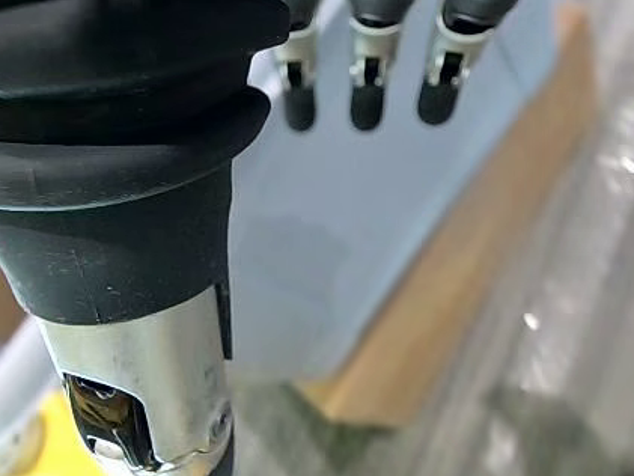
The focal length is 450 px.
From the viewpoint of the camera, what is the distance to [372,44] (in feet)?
0.452

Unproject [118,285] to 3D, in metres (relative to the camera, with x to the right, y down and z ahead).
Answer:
(-0.027, 0.007, 0.063)

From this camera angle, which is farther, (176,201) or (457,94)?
(457,94)

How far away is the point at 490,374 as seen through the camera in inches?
23.13

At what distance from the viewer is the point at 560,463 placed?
1.737ft

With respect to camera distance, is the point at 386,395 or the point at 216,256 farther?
the point at 386,395

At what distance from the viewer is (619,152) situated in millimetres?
597

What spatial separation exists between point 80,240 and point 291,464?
71.1 cm

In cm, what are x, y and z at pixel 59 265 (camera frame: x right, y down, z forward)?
(-3.4, 0.4, 6.0)

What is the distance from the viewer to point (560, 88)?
51.4 centimetres

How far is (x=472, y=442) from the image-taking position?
1.880 ft

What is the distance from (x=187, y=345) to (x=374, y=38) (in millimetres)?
106

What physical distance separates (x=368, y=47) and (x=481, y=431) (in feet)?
1.817

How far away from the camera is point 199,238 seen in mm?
67

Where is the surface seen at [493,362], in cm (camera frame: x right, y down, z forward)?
(22.1, 15.7, 58.9)

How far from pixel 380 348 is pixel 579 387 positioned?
0.798 feet

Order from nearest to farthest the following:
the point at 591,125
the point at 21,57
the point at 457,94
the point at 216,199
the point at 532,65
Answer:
the point at 21,57 < the point at 216,199 < the point at 457,94 < the point at 532,65 < the point at 591,125

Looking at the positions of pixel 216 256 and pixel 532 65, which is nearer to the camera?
pixel 216 256

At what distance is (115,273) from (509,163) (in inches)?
20.39

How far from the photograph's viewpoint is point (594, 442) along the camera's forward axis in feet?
1.709

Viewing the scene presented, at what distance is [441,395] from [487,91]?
0.389 meters

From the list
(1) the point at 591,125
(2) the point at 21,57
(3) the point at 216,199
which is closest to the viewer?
(2) the point at 21,57

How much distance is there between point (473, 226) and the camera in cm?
52.2
